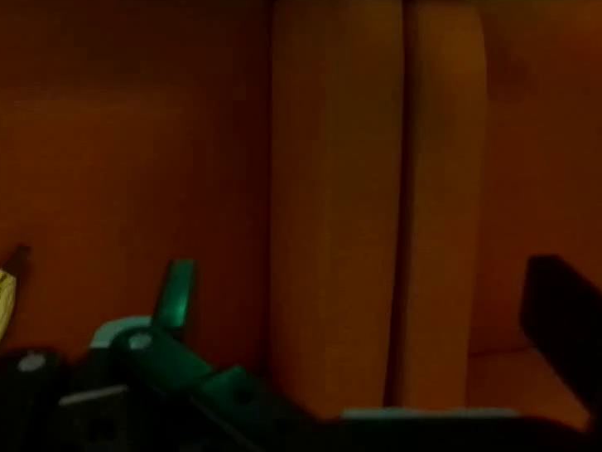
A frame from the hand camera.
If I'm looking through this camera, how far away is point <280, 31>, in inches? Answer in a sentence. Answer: The distance from the camera to point <280, 31> is 29.3 in.
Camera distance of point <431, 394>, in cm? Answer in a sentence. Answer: Point <431, 394> lies at roughly 70.8 cm from the camera.
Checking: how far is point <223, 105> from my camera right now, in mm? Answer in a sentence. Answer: The z-distance from the camera to point <223, 105> is 772 mm.
